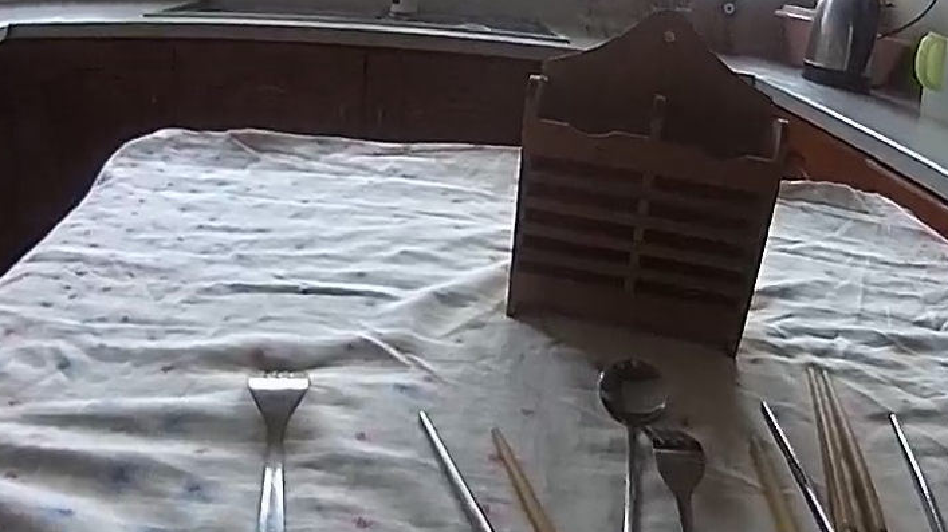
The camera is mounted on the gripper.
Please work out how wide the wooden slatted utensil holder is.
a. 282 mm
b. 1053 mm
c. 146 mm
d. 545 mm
c.
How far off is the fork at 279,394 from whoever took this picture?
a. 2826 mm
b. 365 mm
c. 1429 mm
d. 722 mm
b.
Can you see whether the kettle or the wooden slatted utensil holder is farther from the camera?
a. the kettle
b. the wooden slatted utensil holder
a.
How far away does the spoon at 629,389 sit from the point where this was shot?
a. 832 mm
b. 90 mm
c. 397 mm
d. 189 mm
c.
